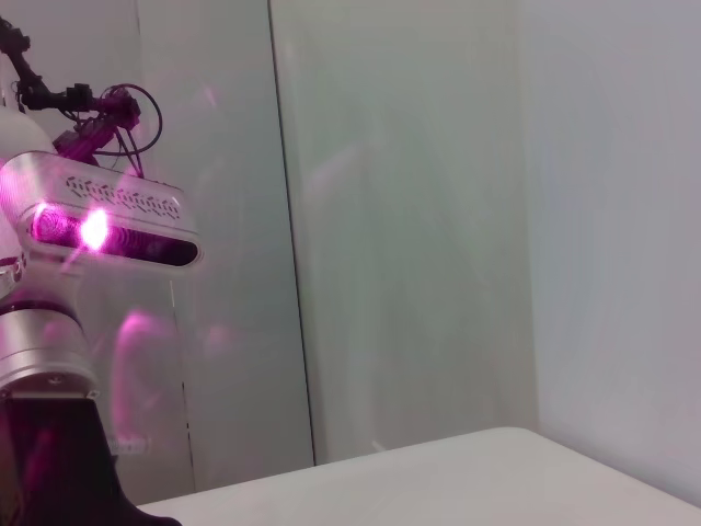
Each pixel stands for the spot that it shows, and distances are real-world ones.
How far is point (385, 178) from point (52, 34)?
90.9 centimetres

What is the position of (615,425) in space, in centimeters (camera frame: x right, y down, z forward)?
(26.1, 16.3, 67.9)

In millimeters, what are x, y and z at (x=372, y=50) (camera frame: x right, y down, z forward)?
(32, -442, 1374)

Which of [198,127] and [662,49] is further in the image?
[198,127]

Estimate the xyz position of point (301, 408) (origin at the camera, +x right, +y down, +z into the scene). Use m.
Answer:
(-0.175, 0.450, 2.089)

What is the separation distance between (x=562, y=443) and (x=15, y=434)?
23.37 inches

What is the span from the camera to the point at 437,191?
4.023 feet

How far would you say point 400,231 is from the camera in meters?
1.38

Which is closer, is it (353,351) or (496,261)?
(496,261)

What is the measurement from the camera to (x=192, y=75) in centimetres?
179.6

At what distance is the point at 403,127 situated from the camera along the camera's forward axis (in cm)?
130.7

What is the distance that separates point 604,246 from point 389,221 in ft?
2.56

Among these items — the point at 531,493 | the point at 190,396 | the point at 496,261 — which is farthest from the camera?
the point at 190,396

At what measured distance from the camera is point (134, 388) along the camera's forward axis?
6.188 feet

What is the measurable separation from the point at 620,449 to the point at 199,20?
1.55 metres

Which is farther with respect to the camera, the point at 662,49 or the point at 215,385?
the point at 215,385

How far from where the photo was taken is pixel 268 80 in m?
1.89

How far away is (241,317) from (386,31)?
3.223 feet

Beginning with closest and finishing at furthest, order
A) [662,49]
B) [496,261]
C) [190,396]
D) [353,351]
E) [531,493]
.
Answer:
[662,49] < [531,493] < [496,261] < [353,351] < [190,396]

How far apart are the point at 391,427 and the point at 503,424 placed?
45.5 cm

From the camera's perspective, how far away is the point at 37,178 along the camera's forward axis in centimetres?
34.9

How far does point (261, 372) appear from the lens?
2020 millimetres

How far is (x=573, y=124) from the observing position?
0.67 metres
